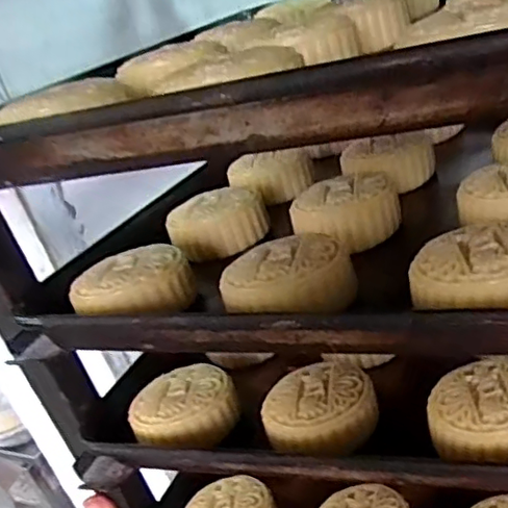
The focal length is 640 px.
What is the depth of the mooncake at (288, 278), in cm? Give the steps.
Edge pixels: (219, 279), (356, 276)
Real size ≈ 6.9 cm
Apparent size = √((356 − 219)² + (279 − 276)²) = 137 px
Distance from the camera = focal length × real size ÷ apparent size = 640 × 6.9 ÷ 137 = 32.2 cm
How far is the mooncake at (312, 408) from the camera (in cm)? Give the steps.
Edge pixels: (260, 409), (379, 409)
Real size ≈ 6.9 cm
Apparent size = 379 − 260 = 119 px
Distance from the camera = focal length × real size ÷ apparent size = 640 × 6.9 ÷ 119 = 37.1 cm
